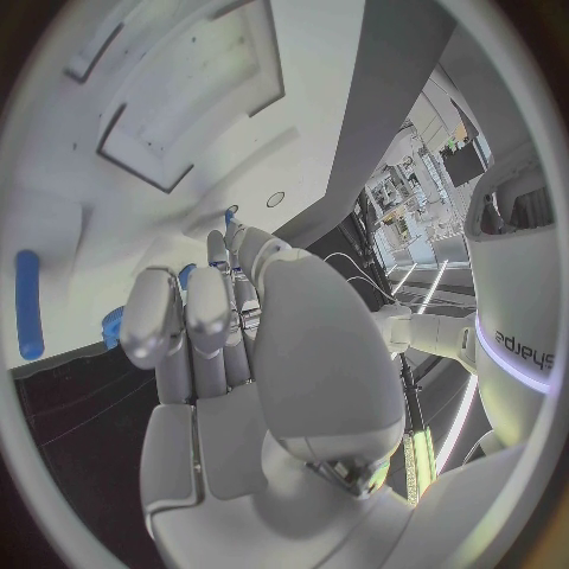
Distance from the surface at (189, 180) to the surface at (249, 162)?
43 millimeters

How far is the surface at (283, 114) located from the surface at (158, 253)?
136 millimeters

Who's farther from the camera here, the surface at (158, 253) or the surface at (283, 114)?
The surface at (158, 253)

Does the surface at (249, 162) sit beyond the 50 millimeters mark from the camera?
Yes

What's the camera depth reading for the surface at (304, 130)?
103 millimeters

